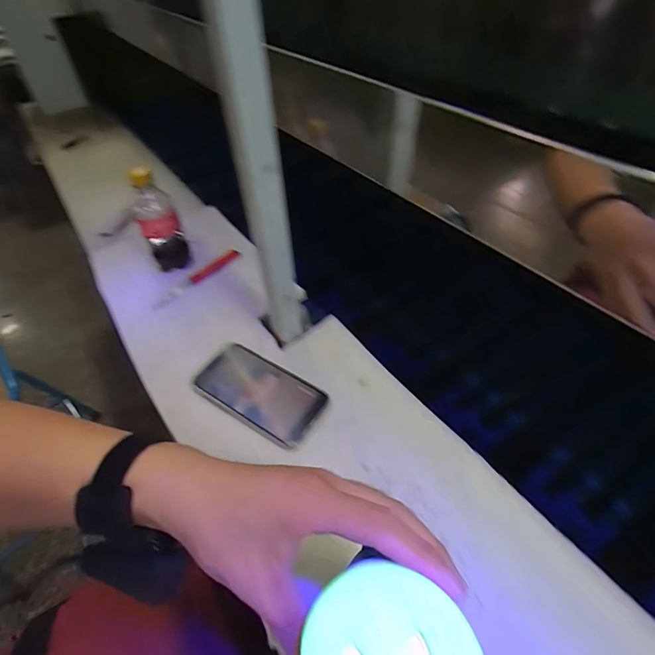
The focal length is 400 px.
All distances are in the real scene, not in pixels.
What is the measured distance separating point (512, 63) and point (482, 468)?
0.417 meters

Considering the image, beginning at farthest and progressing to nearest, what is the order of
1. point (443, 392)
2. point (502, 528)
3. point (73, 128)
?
point (73, 128), point (443, 392), point (502, 528)

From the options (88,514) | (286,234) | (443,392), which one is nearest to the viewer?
(88,514)

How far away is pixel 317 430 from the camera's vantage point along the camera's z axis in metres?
0.453

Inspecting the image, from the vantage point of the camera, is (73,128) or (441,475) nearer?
(441,475)

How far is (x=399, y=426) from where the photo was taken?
0.446 meters

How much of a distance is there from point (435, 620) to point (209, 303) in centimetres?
51.5

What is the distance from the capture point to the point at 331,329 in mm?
543

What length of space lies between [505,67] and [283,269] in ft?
1.040

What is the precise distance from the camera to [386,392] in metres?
0.471

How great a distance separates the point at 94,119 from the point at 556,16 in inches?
48.08

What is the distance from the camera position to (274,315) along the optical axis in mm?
567

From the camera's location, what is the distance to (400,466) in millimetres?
421

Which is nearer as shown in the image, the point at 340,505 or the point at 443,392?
the point at 340,505

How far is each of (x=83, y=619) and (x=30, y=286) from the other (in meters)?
1.861

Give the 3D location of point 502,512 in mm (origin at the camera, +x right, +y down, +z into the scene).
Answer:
(166, 175, 382)

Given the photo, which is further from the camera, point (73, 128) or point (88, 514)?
point (73, 128)

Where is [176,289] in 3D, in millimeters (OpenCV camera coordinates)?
(-240, -60, 639)

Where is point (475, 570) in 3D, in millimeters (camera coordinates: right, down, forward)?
(131, 215, 356)

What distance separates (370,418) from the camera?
0.456 meters

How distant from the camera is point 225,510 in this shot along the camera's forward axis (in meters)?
0.227

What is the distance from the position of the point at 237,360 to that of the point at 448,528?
300 millimetres

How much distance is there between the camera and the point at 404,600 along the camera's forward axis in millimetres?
181
